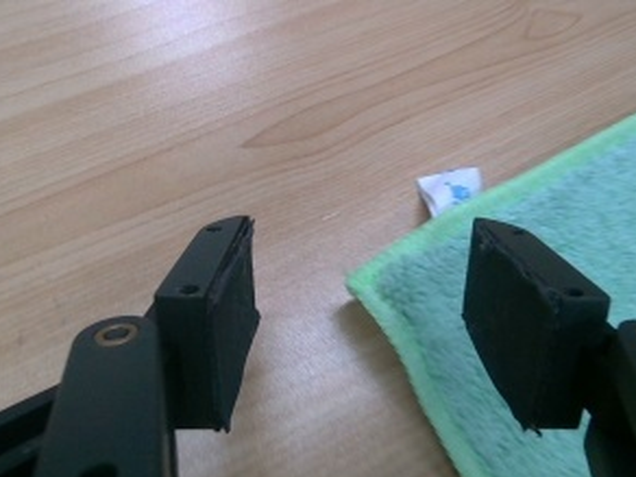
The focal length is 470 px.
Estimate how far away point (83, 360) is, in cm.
6.6
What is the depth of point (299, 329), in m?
0.13
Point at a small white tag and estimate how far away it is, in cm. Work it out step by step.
Position in the image: (447, 188)
Edges: (422, 200), (477, 172)
Size in pixels = √((477 − 422)² + (200 − 172)²) = 62 px
Real size ≈ 2.1 cm
Depth = focal length × real size ÷ size in pixels = 470 × 2.1 ÷ 62 = 15.9 cm
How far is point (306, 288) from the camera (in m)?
0.14
